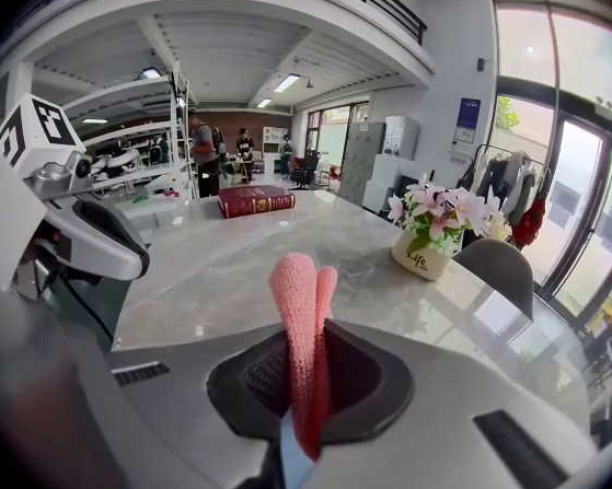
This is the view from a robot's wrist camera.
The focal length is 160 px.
how far behind the surface at (399, 202), depth-wise, is the surface at (310, 123) (metres)? -> 4.48 metres
What's the front-to-back distance from the surface at (402, 289) to the surface at (385, 159), relative to the camera (metres)? -> 2.09 metres
How far is the surface at (385, 159) from the surface at (347, 191) (metres)? -> 1.14 metres
